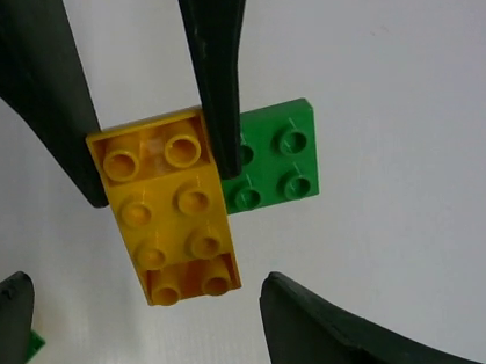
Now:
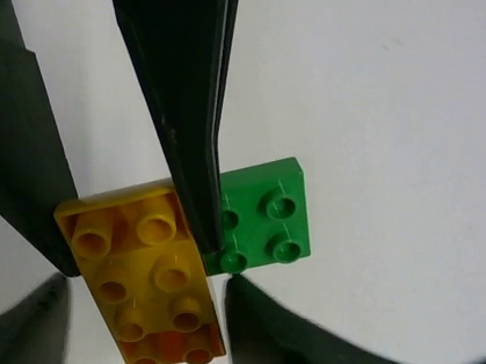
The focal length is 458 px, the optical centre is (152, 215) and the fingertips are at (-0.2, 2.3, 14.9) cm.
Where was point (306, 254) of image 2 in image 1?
[315, 192]
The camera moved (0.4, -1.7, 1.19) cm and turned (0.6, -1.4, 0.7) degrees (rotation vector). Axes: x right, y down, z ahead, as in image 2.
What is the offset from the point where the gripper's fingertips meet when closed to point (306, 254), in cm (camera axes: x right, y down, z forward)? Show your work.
In image 1: (315, 192)
Lens distortion: small
Corrected for the turn = (315, 192) rotated by (-0.6, 1.4, -0.7) degrees = (327, 195)
Shift in y = 195 - 254 = -59 px
Pixels from centre = 195 - 215 = -20 px
Depth = (focal length · move down - pixels from centre · move ahead) / shift = (458 · (-1.7) - (-20) · 1.19) / (-59) = (-778.6 - (-23.8)) / (-59) = -754.8 / (-59) = 12.8 cm
Right of the camera = (x - centre x) · depth / focal length = (306 - 152) · 12.8 / 458 = 4.3 cm
Down from the camera = (y - centre y) · depth / focal length = (254 - 215) · 12.8 / 458 = 1.1 cm
From the fingertips = (right, down, depth) - fingertips = (4.3, 1.1, 12.8) - (-0.2, 2.3, 14.9) = (4.5, -1.2, -2.1) cm
Between the fingers? no
